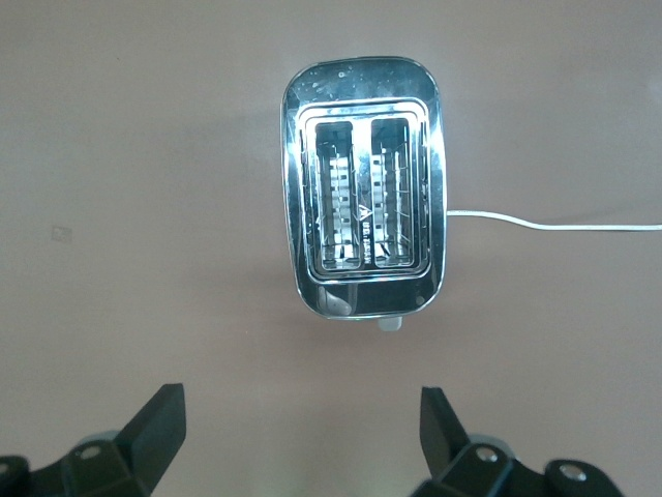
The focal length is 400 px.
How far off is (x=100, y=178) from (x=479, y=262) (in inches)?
21.73

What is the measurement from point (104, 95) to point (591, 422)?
2.813 ft

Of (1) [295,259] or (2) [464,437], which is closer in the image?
(2) [464,437]

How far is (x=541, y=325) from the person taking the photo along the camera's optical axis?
587 mm

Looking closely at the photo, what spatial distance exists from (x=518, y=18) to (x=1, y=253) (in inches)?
31.29

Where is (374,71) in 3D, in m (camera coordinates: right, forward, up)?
(0.038, 0.365, 0.163)

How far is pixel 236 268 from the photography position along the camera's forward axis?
580 mm

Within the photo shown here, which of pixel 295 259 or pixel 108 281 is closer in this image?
pixel 295 259

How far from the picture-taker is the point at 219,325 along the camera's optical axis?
59.3cm

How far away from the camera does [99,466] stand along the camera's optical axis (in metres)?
0.100

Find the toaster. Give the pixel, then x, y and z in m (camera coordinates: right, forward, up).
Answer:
(362, 186), at (0.028, 0.394, 0.062)

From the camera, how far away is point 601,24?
20.55 inches

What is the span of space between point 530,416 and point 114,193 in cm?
70.0

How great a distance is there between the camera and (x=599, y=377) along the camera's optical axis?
59.7cm

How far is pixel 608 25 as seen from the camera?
0.522 meters

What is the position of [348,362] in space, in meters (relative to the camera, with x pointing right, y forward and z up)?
(0.022, 0.599, -0.169)

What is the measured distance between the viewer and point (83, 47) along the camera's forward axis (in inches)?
21.12
